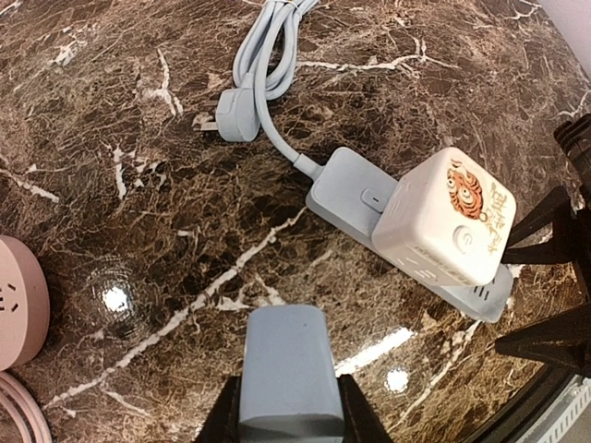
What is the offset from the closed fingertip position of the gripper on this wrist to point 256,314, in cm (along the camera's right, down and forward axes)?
(-1.3, -2.4, 0.7)

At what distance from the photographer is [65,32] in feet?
0.699

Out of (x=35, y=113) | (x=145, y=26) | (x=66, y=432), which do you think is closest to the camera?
(x=66, y=432)

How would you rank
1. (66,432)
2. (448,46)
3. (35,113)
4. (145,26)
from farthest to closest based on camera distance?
1. (448,46)
2. (145,26)
3. (35,113)
4. (66,432)

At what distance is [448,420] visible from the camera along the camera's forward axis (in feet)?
0.666

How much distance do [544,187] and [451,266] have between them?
237 millimetres

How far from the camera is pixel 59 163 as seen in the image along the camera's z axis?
0.195m

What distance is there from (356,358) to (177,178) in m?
0.175

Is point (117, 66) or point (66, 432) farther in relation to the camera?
point (117, 66)

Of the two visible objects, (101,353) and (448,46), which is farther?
(448,46)

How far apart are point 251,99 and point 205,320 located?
14.7 cm

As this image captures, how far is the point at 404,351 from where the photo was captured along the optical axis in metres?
0.208

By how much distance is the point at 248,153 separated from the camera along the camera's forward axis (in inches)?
8.53

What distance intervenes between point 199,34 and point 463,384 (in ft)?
1.199

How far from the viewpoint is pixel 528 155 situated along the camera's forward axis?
0.260m

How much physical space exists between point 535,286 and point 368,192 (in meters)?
0.207

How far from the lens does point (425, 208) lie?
13.5 centimetres

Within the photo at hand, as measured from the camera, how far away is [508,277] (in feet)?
0.657

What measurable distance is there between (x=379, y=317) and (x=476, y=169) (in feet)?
0.396

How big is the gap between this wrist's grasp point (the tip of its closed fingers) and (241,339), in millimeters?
109

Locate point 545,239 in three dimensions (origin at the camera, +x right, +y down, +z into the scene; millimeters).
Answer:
(260, 17, 246)

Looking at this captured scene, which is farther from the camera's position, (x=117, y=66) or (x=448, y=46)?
(x=448, y=46)

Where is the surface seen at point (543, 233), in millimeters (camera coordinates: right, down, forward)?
(257, 11, 247)

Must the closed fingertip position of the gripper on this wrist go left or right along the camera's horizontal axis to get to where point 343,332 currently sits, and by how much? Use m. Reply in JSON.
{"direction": "right", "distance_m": 0.035}

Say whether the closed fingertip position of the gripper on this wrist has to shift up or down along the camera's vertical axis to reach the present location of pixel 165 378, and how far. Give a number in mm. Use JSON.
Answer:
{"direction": "down", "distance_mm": 50}

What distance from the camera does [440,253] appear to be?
0.133 metres

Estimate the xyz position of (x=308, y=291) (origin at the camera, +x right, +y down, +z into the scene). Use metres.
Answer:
(0.014, 0.045, 0.206)
